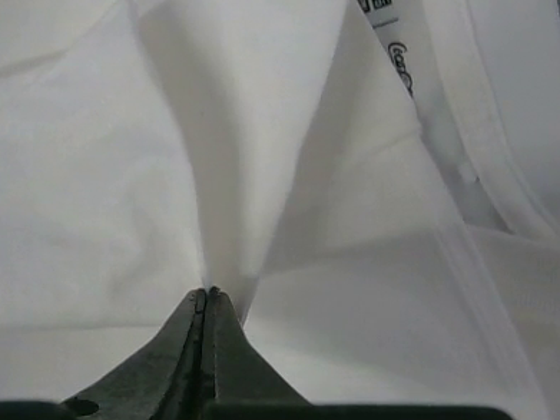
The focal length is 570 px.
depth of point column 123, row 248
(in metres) approx. 0.165 metres
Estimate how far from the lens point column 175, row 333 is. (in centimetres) approx. 10.8 centimetres
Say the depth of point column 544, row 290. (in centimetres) approx. 16.5 centimetres
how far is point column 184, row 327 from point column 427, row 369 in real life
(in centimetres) approx. 9.2 centimetres
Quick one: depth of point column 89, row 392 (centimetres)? approx. 8.0 centimetres
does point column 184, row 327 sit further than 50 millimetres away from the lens yes
